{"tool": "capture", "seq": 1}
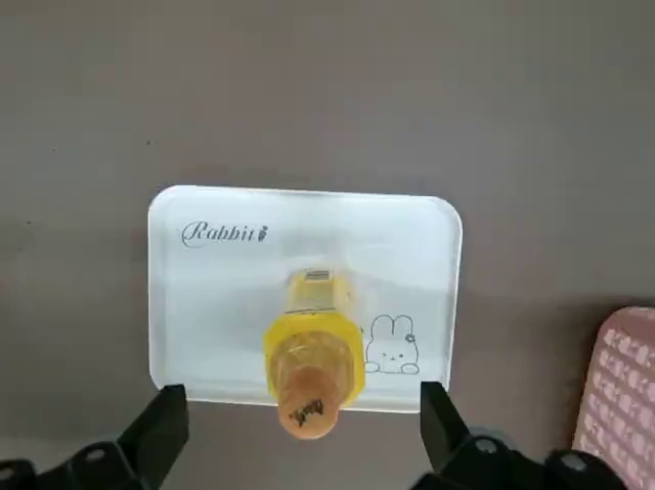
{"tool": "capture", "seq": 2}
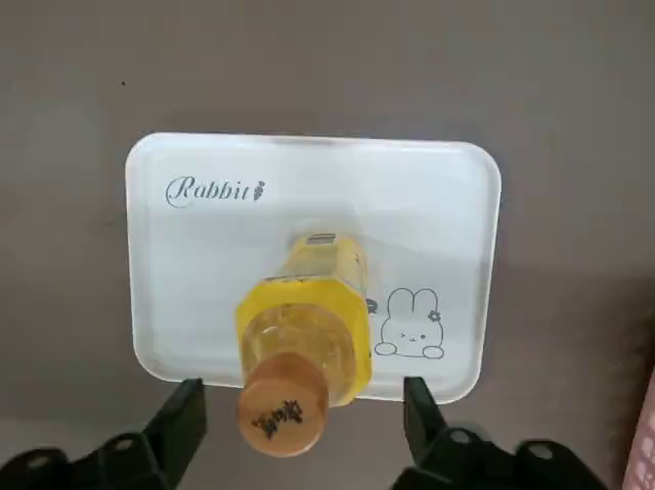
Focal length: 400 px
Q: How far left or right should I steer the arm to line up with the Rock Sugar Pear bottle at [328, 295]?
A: Right 0.009 m
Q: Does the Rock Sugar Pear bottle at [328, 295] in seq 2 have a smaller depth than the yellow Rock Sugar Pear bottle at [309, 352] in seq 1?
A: Yes
